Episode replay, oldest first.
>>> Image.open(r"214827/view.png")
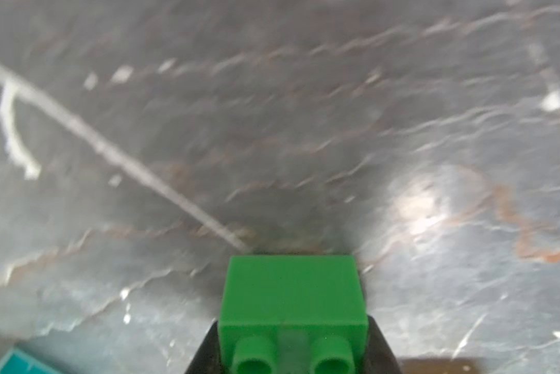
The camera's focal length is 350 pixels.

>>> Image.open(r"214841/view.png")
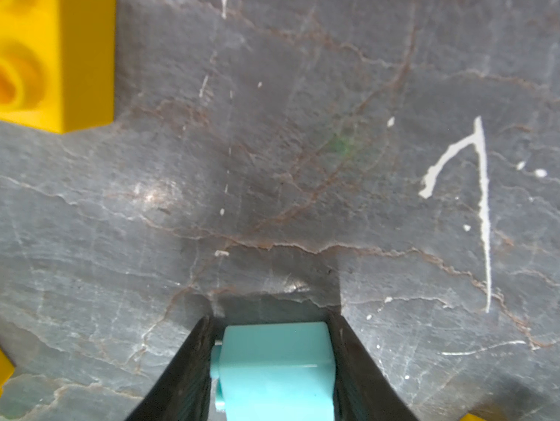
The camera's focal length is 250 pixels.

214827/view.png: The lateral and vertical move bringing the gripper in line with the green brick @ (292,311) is 0.0cm left and 2.5cm up.
